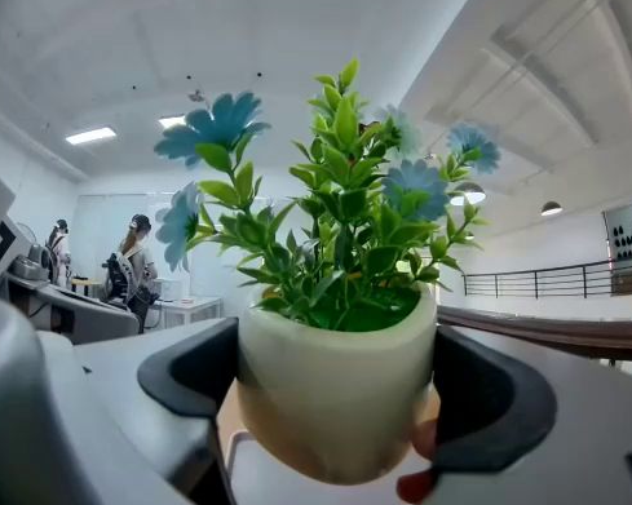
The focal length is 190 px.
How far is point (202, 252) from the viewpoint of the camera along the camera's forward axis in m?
2.980

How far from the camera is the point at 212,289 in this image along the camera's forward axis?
293.8 centimetres

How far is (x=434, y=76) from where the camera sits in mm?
685

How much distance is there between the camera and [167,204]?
3024 millimetres

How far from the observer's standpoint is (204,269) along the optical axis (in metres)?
2.958

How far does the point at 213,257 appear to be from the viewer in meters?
2.994
